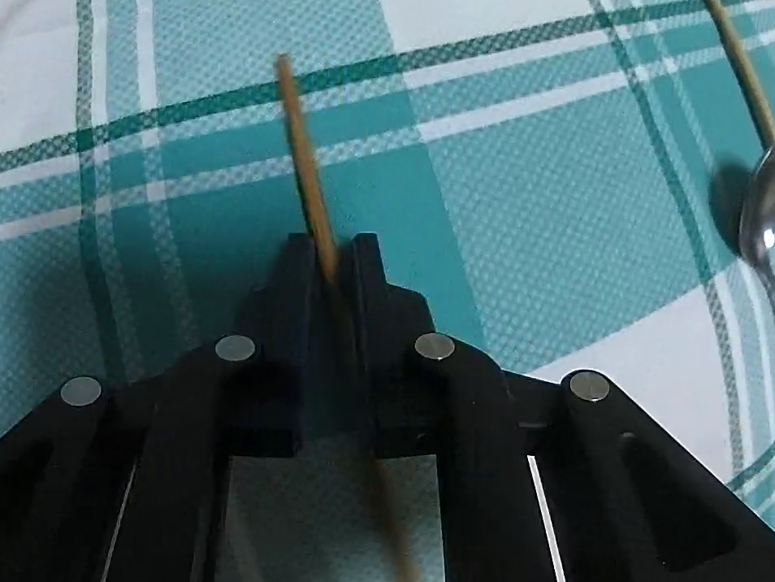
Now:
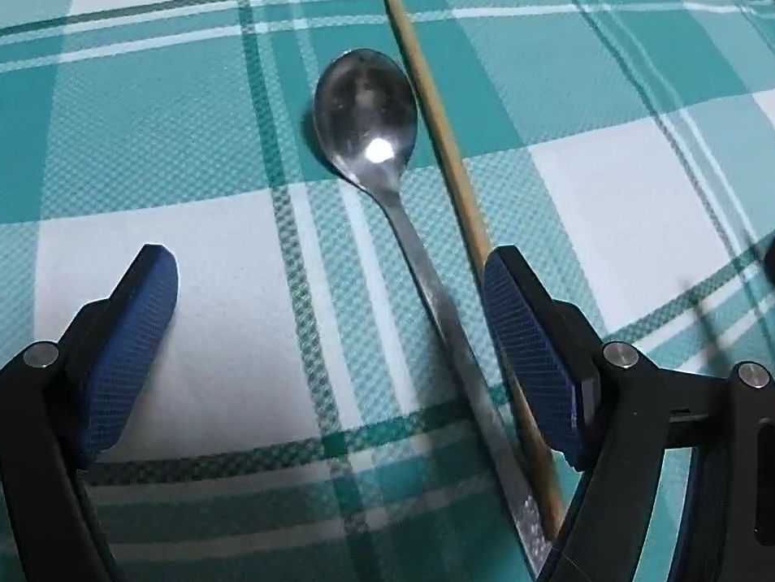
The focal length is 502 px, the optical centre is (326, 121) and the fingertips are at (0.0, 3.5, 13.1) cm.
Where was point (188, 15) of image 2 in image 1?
[563, 54]
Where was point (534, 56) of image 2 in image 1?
out of view
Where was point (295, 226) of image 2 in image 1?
[724, 318]
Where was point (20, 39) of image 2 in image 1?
[336, 100]
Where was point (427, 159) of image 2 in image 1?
out of view
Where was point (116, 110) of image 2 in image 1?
[542, 214]
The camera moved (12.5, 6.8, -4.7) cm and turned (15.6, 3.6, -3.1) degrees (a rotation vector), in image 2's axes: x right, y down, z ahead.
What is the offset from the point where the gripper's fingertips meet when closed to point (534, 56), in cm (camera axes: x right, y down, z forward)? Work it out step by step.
In image 1: out of view, so can't triangulate
Depth by eye ≈ 20.7 cm
Right of the camera ≈ 9.2 cm
Down from the camera ≈ -2.9 cm
From the fingertips = (right, down, depth) - fingertips = (9.2, -2.9, 20.7) - (0.0, 3.5, 13.1) = (9.2, -6.4, 7.6) cm
Between the fingers? no
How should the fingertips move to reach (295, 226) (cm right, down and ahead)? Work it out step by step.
In image 1: (724, 318)
Lens distortion: too large to triangulate
Depth by eye ≈ 14.7 cm
Right of the camera = (x - centre x) * depth / focal length = (295 - 326) * 14.7 / 502 = -0.9 cm
Down from the camera = (y - centre y) * depth / focal length = (226 - 121) * 14.7 / 502 = 3.1 cm
From the fingertips = (right, down, depth) - fingertips = (-0.9, 3.1, 14.7) - (0.0, 3.5, 13.1) = (-0.9, -0.4, 1.6) cm
Between the fingers? no
